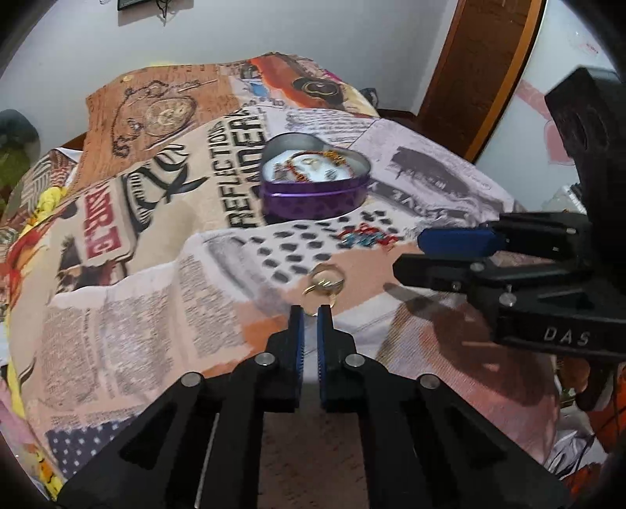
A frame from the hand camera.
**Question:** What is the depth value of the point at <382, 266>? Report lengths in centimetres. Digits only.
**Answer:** 15.8

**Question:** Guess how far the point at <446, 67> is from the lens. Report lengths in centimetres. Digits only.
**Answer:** 131.5

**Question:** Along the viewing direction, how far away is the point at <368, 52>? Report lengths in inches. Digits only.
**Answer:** 48.9

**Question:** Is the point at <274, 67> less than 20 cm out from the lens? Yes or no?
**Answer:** No.

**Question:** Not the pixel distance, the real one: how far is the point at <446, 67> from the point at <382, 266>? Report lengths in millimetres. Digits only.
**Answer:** 2191

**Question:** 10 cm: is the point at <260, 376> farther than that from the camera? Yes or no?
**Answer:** No.

